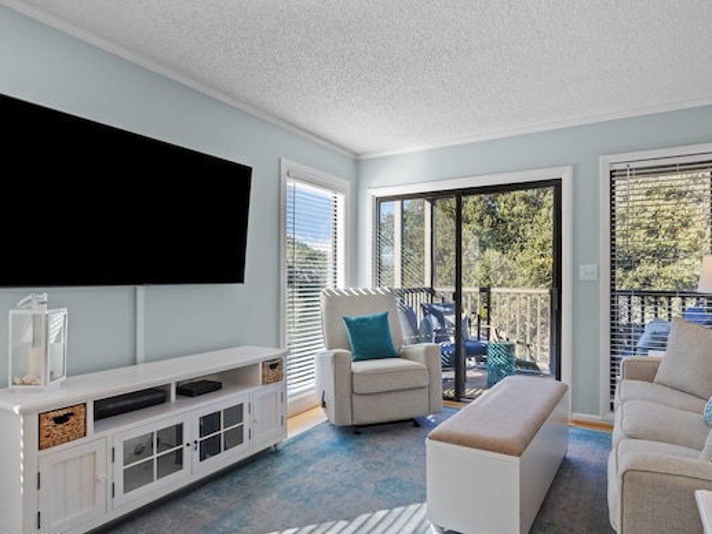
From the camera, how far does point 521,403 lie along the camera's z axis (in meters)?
2.32

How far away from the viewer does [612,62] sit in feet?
8.67

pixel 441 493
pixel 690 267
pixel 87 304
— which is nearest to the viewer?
pixel 441 493

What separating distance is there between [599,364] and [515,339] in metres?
0.72

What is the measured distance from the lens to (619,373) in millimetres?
3443

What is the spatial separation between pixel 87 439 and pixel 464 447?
1632 millimetres

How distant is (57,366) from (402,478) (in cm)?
187

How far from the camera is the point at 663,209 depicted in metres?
3.29

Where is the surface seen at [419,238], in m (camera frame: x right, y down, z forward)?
(0.64, -0.28, 4.49)

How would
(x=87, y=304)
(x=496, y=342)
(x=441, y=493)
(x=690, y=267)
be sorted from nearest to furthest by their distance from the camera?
(x=441, y=493) → (x=87, y=304) → (x=690, y=267) → (x=496, y=342)

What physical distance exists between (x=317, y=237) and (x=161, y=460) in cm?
237

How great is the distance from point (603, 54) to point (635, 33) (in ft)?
0.77

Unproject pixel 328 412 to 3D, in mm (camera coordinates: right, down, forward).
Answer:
(-198, 1077, 3330)

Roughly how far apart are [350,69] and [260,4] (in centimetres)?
76

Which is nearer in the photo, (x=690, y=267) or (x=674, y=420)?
(x=674, y=420)

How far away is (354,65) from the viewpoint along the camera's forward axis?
109 inches

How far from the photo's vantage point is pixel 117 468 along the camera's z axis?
6.91 ft

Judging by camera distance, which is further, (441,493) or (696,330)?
(696,330)

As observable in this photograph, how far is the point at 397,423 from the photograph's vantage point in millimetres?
3545

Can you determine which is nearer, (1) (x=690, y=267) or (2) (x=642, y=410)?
(2) (x=642, y=410)

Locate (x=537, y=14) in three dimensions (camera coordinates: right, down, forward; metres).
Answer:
(0.90, -1.24, 2.19)

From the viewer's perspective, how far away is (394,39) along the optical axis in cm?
244

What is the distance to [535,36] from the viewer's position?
93.6 inches
